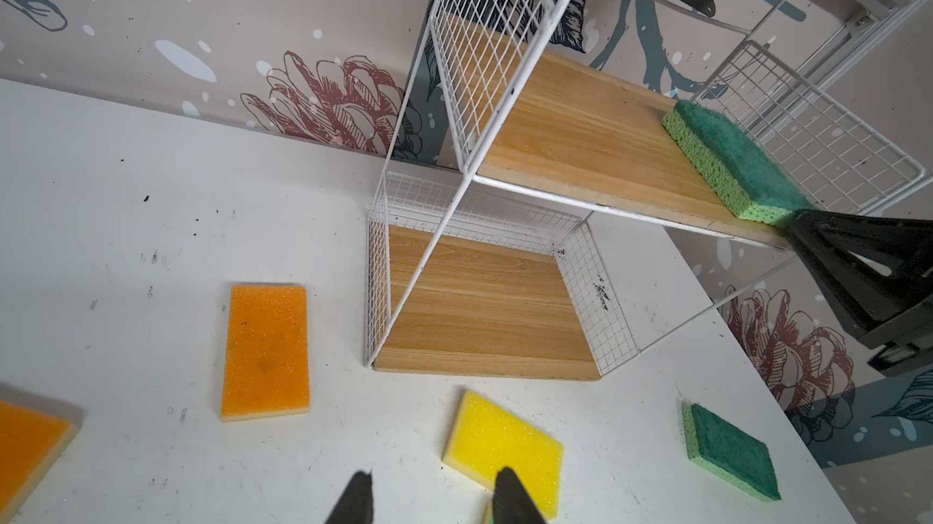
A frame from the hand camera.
Would pushing the orange sponge at pixel (268, 340) away from the yellow sponge at pixel (493, 440) send it rightward in this image?
A. yes
B. no
B
Going sideways from the left border of the picture to the yellow sponge at pixel (493, 440), would the path cross the green sponge at pixel (725, 449)'s horizontal position?
A. yes
B. no
B
Which side of the green sponge at pixel (725, 449) would you tap to send it away from the middle of the picture, right or left?
A. right
B. left
B
Treated as a south-up map, would the orange sponge at pixel (268, 340) lie to the north of the green sponge at pixel (725, 449)?
A. yes
B. no
B
If the photo is rotated 90 degrees clockwise, which ends up farther right: the yellow sponge at pixel (493, 440) or the orange sponge at pixel (268, 340)?
A. the orange sponge
B. the yellow sponge
A
